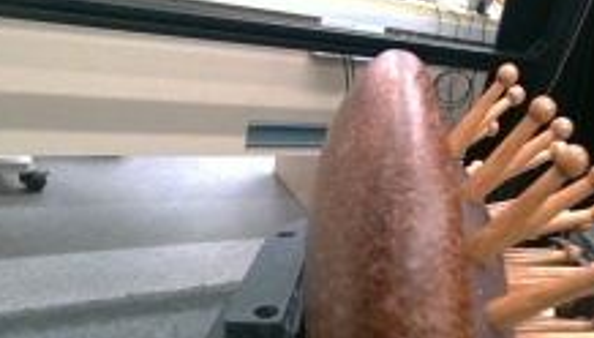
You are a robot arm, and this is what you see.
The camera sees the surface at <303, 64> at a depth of 1.41 metres.
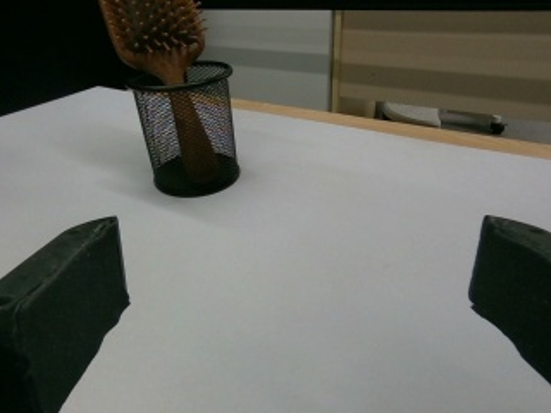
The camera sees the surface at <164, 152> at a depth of 0.31 metres.
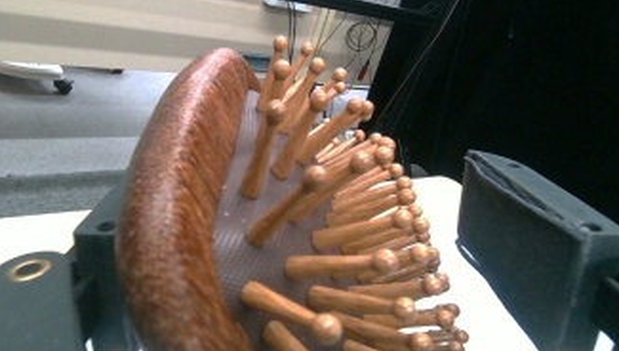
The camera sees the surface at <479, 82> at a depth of 1.39 metres.
